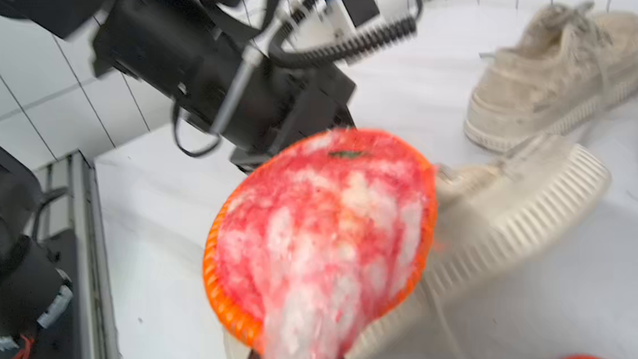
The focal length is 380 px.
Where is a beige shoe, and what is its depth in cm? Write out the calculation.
Position in the image: (580, 61)
Edge pixels: (527, 27), (581, 122)
Size in the image = √((581 - 527)² + (122 - 27)²) = 109 px
True size ≈ 10.6 cm
Distance = focal length × true size / size in the image = 380 × 10.6 / 109 = 37.0 cm
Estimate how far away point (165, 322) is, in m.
0.32
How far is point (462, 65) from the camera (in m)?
0.59
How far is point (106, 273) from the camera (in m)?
0.39
